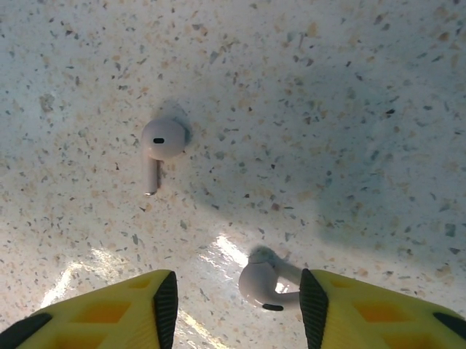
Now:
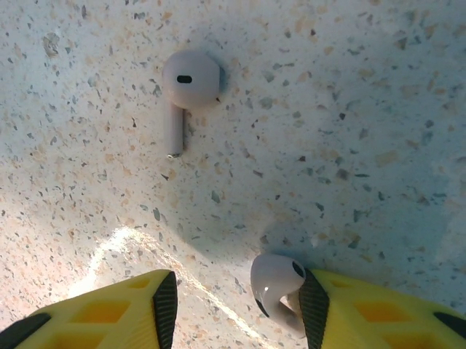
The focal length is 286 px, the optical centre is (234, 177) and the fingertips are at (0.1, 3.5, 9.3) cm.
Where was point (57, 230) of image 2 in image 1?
[44, 256]
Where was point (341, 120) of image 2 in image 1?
[272, 169]
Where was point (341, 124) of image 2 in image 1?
[272, 172]
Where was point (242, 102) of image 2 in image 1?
[202, 154]
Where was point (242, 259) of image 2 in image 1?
[205, 273]
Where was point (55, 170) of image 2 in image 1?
[45, 203]
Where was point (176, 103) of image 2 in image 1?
[152, 157]
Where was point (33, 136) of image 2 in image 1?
[25, 174]
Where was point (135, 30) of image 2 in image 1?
[119, 97]
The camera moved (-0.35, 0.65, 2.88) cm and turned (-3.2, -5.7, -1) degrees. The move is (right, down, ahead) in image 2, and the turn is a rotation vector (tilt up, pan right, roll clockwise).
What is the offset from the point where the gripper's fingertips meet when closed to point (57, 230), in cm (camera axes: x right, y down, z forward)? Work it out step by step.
Same point in image 1: (44, 256)
Lens distortion: small
Without the rotation = (44, 256) rotated by (3.2, 5.7, 1) degrees = (84, 232)
Shift in x = 84 - 57 = 27 px
Pixels from centre = 84 - 234 = -150 px
Depth = (focal length * move right - pixels from centre * move ahead) / shift = (286 * (-0.35) - (-150) * 2.88) / 27 = (-100.1 - (-432)) / 27 = 331.9 / 27 = 12.3 cm
Right of the camera = (x - centre x) * depth / focal length = (57 - 234) * 12.3 / 286 = -7.6 cm
Down from the camera = (y - centre y) * depth / focal length = (230 - 177) * 12.3 / 286 = 2.3 cm
From the fingertips = (right, down, depth) - fingertips = (-7.6, 2.3, 12.3) - (0.1, 3.5, 9.3) = (-7.7, -1.2, 3.0) cm
Between the fingers? no
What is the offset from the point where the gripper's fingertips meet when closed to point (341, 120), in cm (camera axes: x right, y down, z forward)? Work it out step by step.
Same point in image 1: (272, 169)
Lens distortion: small
Without the rotation = (272, 169) rotated by (3.2, 5.7, 1) degrees = (302, 154)
Shift in x = 302 - 341 = -39 px
Pixels from centre = 302 - 234 = 68 px
Depth = (focal length * move right - pixels from centre * move ahead) / shift = (286 * (-0.35) - 68 * 2.88) / (-39) = (-100.1 - 195.84) / (-39) = -295.94 / (-39) = 7.6 cm
Right of the camera = (x - centre x) * depth / focal length = (341 - 234) * 7.6 / 286 = 2.8 cm
Down from the camera = (y - centre y) * depth / focal length = (120 - 177) * 7.6 / 286 = -1.5 cm
From the fingertips = (right, down, depth) - fingertips = (2.8, -1.5, 7.6) - (0.1, 3.5, 9.3) = (2.7, -5.0, -1.7) cm
Between the fingers? no
